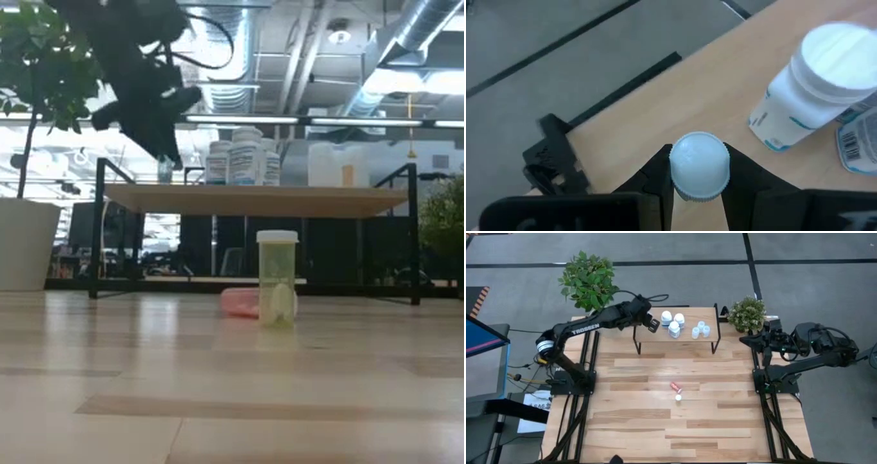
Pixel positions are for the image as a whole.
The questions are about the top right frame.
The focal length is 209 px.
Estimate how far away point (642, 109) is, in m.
0.18
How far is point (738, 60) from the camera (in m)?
0.19
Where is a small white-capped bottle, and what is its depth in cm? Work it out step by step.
Position in the image: (700, 165)
Edges: (699, 132), (699, 201)
Apparent size = 201 - 132 = 69 px
True size ≈ 2.9 cm
Depth = focal length × true size / apparent size = 209 × 2.9 / 69 = 8.8 cm
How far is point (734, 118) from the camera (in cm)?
17.3
